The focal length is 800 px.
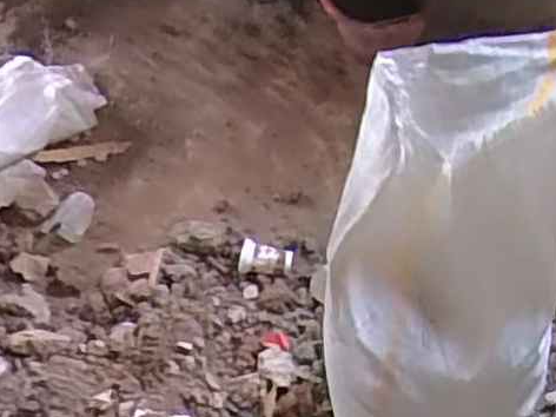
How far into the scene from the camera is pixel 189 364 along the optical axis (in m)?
1.139

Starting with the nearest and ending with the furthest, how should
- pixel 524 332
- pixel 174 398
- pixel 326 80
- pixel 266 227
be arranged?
pixel 524 332 < pixel 174 398 < pixel 266 227 < pixel 326 80

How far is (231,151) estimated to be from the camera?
4.527 feet

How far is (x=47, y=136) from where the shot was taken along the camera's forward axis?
4.447 ft

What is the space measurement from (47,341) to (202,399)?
245 mm

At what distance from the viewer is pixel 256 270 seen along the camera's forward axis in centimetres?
122.4

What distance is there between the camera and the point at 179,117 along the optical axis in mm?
1404

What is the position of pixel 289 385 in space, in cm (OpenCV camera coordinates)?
(1.6, 24.9, 112.0)

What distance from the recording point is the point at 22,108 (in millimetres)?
1320

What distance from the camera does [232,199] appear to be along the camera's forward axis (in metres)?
1.311

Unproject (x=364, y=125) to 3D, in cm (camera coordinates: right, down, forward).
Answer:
(8.4, -8.0, 78.1)

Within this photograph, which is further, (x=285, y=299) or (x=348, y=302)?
(x=285, y=299)

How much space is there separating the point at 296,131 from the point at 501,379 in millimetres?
623

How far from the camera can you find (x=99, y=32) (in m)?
1.420

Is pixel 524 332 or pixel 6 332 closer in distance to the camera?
pixel 524 332

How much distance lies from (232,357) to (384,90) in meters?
0.551

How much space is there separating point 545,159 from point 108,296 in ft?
2.334

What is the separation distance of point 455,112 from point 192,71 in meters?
0.734

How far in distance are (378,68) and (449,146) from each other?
123 mm

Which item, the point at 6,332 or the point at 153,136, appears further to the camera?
the point at 153,136

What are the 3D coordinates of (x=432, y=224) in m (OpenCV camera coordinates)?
(0.167, 0.017, 0.867)

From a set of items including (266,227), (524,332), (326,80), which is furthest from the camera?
(326,80)

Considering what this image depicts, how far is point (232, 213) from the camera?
4.264 feet
